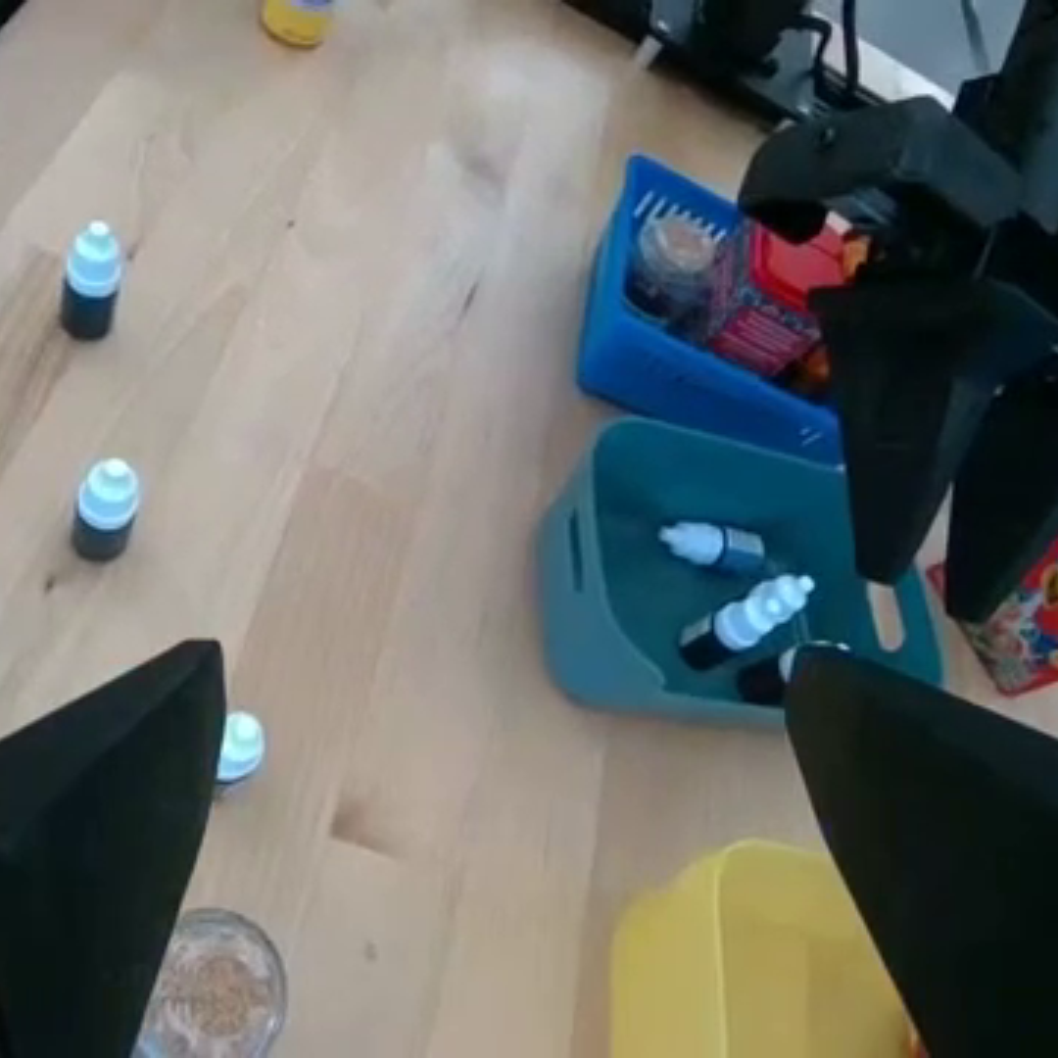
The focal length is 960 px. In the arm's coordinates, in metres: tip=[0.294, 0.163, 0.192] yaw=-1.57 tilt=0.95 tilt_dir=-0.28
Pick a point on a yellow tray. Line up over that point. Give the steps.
Yellow tray: at (747, 980)
Going straight down, the gripper lands at: (242, 904)
Gap right in the image ≈ 0.194 m
Gap up in the image ≈ -0.004 m
Image right, in the arm's axes = (cos(yaw), sin(yaw)) = (cos(-1.57), sin(-1.57)) = (0.001, -1.000)
Image up, in the arm's axes = (-sin(yaw), cos(yaw)) = (1.000, 0.001)
Move = gap right × image right + gap up × image up = 0.194 × (0.001, -1.000) + (-0.004) × (1.000, 0.001) = (-0.004, -0.194) m
New position = tip + move = (0.294, 0.163) + (-0.004, -0.194) = (0.290, -0.031) m
Distance to move = √((-0.004)² + (-0.194)²) = 0.194 m
Lined up before the move (within 0.02 m)? 0.194 ≥ 0.02, so no
